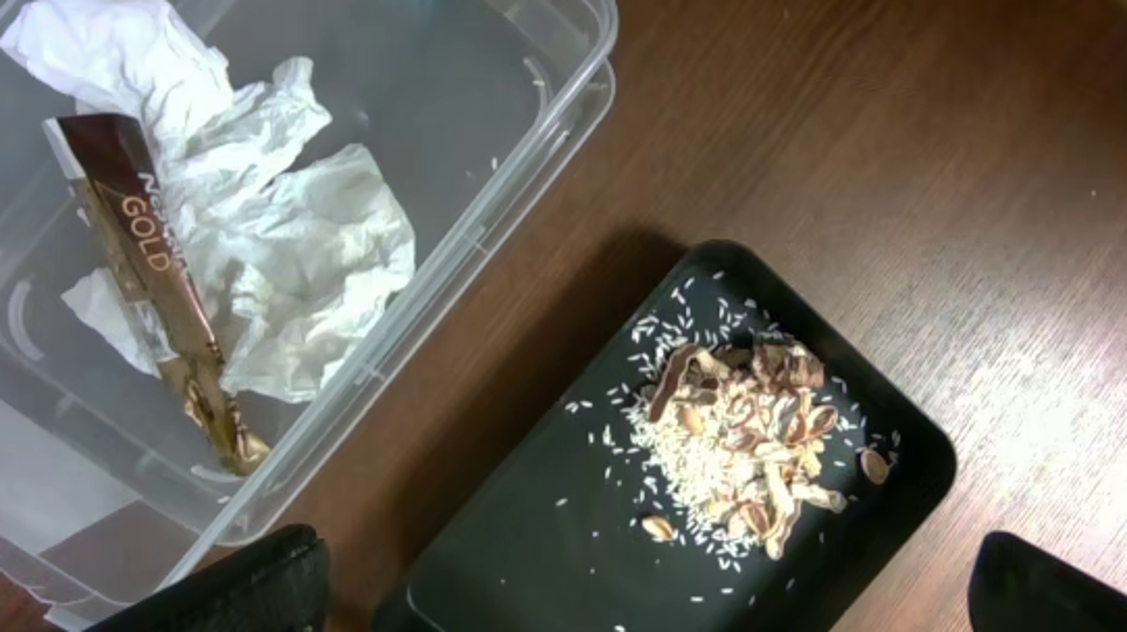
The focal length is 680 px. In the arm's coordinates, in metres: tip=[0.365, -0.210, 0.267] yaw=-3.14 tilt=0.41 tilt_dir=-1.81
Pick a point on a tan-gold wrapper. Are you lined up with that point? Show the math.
Tan-gold wrapper: at (98, 144)
Where the gripper would land: (595, 365)
Gap right in the picture ≈ -0.207 m
Gap up in the picture ≈ 0.098 m
Picture right, in the arm's axes = (cos(yaw), sin(yaw)) = (cos(-3.14), sin(-3.14)) = (-1.000, -0.002)
Picture up, in the arm's axes = (-sin(yaw), cos(yaw)) = (0.002, -1.000)
Move = gap right × picture right + gap up × picture up = -0.207 × (-1.000, -0.002) + 0.098 × (0.002, -1.000) = (0.207, -0.098) m
Goal = tip + move = (0.365, -0.210) + (0.207, -0.098) = (0.572, -0.308) m
Length of the move = √(0.207² + (-0.098)²) = 0.229 m
Lined up (within 0.02 m)? 0.229 ≥ 0.02, so no
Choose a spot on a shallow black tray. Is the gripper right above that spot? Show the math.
Shallow black tray: at (537, 574)
Where the gripper would land: (595, 365)
Gap right in the picture ≈ -0.031 m
Gap up in the picture ≈ -0.116 m
Picture right, in the arm's axes = (cos(yaw), sin(yaw)) = (cos(-3.14), sin(-3.14)) = (-1.000, -0.002)
Picture up, in the arm's axes = (-sin(yaw), cos(yaw)) = (0.002, -1.000)
Move = gap right × picture right + gap up × picture up = -0.031 × (-1.000, -0.002) + (-0.116) × (0.002, -1.000) = (0.031, 0.116) m
Goal = tip + move = (0.365, -0.210) + (0.031, 0.116) = (0.396, -0.094) m
Length of the move = √(0.031² + 0.116²) = 0.120 m
Lined up (within 0.02 m)? 0.120 ≥ 0.02, so no
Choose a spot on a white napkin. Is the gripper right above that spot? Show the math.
White napkin: at (298, 242)
Where the gripper would land: (595, 365)
Gap right in the picture ≈ -0.144 m
Gap up in the picture ≈ 0.062 m
Picture right, in the arm's axes = (cos(yaw), sin(yaw)) = (cos(-3.14), sin(-3.14)) = (-1.000, -0.002)
Picture up, in the arm's axes = (-sin(yaw), cos(yaw)) = (0.002, -1.000)
Move = gap right × picture right + gap up × picture up = -0.144 × (-1.000, -0.002) + 0.062 × (0.002, -1.000) = (0.144, -0.062) m
Goal = tip + move = (0.365, -0.210) + (0.144, -0.062) = (0.509, -0.272) m
Length of the move = √(0.144² + (-0.062)²) = 0.157 m
Lined up (within 0.02 m)? 0.157 ≥ 0.02, so no
